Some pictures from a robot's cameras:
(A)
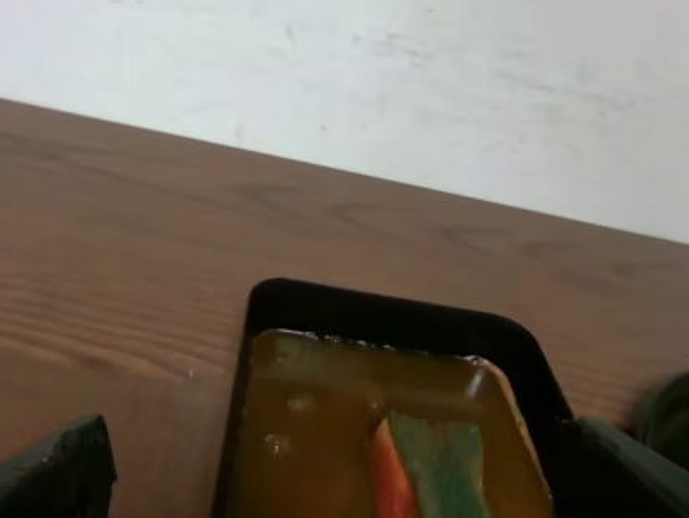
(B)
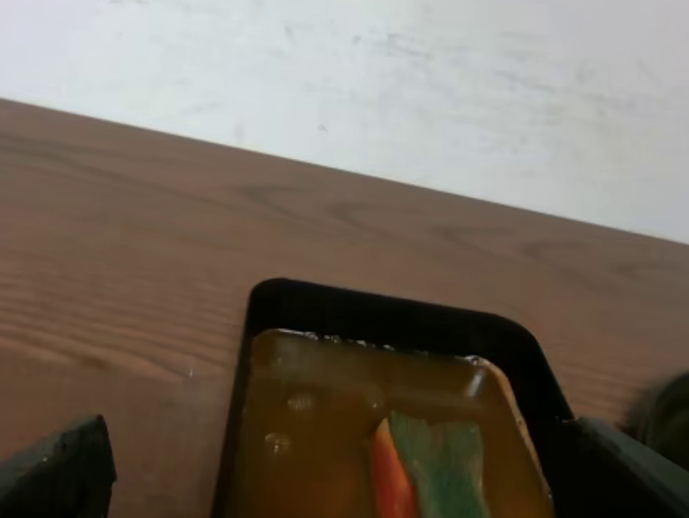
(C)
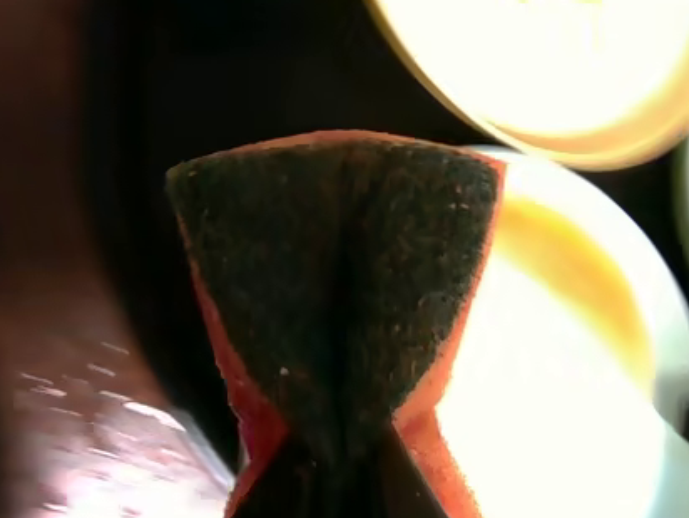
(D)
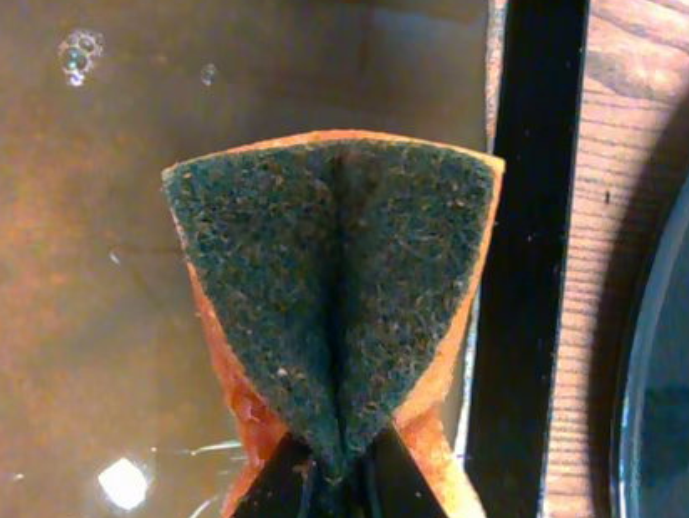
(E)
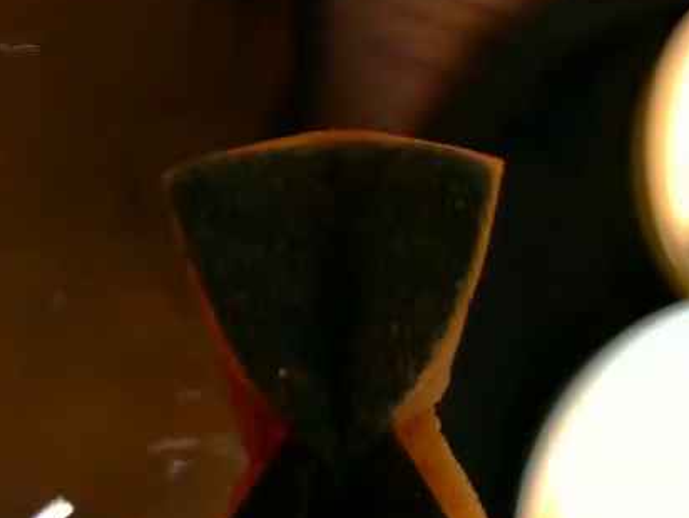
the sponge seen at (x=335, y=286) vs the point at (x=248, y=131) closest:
sponge seen at (x=335, y=286)
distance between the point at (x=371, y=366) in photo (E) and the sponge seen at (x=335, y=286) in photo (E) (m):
0.014
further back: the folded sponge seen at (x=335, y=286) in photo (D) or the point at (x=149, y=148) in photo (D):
point at (x=149, y=148) in photo (D)
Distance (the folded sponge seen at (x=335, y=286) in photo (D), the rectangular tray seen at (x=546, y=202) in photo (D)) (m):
0.079
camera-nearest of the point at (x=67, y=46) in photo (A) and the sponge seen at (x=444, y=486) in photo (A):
sponge seen at (x=444, y=486) in photo (A)
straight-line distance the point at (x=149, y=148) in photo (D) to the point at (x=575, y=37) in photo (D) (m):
0.119
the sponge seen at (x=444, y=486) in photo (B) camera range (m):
0.249
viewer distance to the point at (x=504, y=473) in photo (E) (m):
0.221
